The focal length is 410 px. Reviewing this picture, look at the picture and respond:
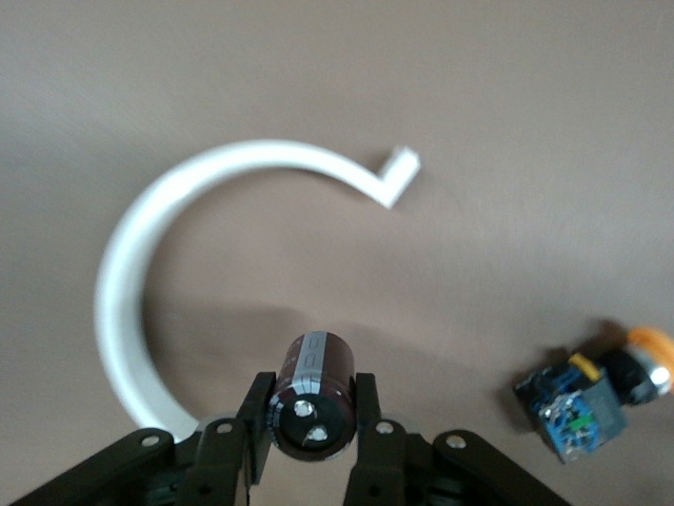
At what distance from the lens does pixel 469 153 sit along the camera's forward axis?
0.646 feet

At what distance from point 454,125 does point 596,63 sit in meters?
0.075

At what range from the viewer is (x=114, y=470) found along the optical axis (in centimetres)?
9.7

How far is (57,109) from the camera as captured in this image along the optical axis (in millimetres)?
180

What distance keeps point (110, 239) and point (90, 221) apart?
0.012 metres

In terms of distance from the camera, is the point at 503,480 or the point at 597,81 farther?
the point at 597,81

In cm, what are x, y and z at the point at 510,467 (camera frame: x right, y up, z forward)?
(4.2, -5.2, 10.0)

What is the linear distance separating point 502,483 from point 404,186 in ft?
0.441

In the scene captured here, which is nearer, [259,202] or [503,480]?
[503,480]

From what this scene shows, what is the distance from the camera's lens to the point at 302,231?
0.643 feet

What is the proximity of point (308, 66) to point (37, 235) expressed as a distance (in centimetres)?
14.7

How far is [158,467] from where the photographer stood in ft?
0.344

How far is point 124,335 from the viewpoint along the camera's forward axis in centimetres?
18.3

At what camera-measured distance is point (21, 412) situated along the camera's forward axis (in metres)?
0.198

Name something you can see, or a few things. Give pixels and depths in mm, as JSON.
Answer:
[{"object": "capacitor", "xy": [316, 364], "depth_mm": 137}, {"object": "white curved strip", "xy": [137, 274], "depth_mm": 186}]

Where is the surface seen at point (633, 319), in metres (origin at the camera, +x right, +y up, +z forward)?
(0.155, -0.033, 0.214)

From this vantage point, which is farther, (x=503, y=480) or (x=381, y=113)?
(x=381, y=113)

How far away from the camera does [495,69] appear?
0.192m
